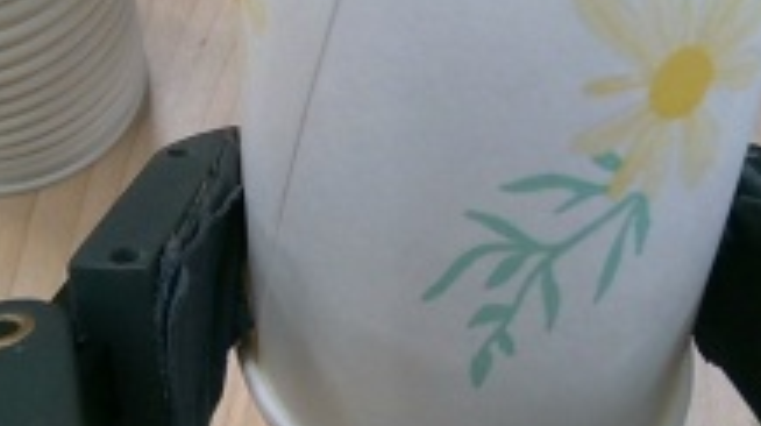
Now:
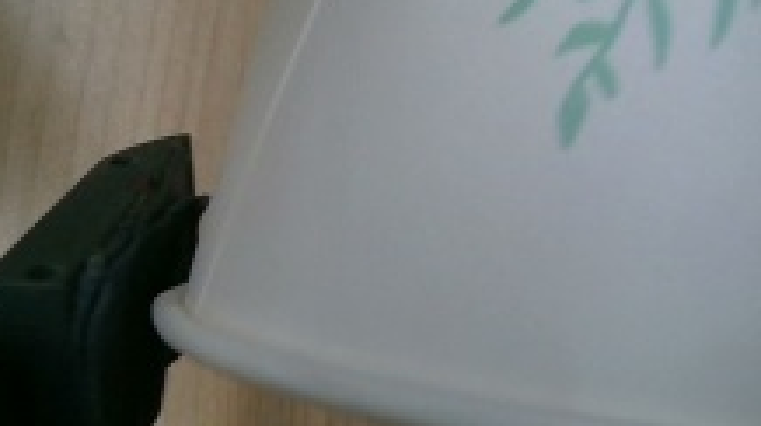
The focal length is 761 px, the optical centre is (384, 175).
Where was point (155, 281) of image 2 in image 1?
on the gripper
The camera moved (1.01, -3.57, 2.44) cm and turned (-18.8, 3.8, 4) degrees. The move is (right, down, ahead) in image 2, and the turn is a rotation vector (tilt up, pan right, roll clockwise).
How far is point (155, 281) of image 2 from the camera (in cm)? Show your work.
In image 1: it moves with the camera, so can't triangulate
Depth: about 8.0 cm
